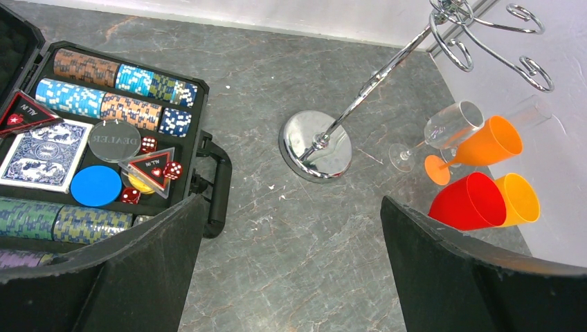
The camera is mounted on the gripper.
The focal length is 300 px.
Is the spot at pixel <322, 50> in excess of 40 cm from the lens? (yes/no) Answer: yes
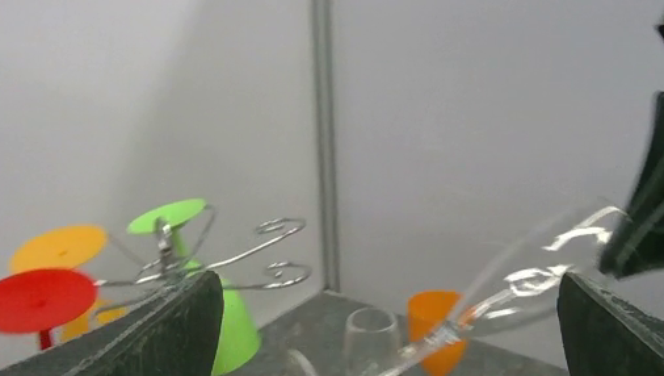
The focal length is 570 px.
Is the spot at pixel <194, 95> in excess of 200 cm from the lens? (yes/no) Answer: no
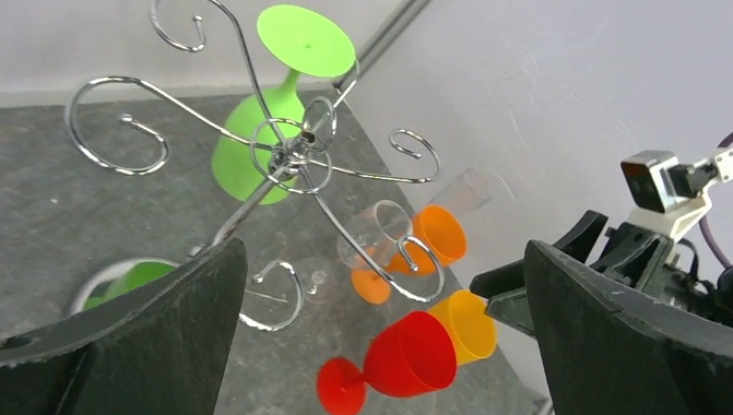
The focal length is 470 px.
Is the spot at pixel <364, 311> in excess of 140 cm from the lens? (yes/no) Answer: no
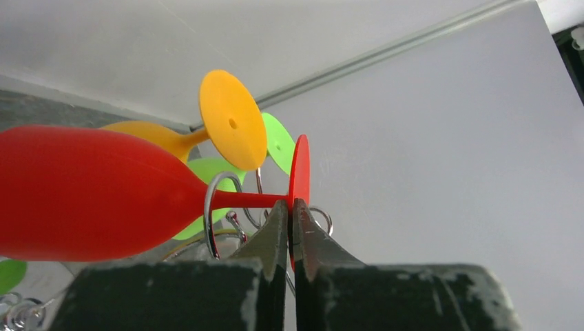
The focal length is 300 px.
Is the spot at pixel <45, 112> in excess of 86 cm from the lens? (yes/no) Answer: no
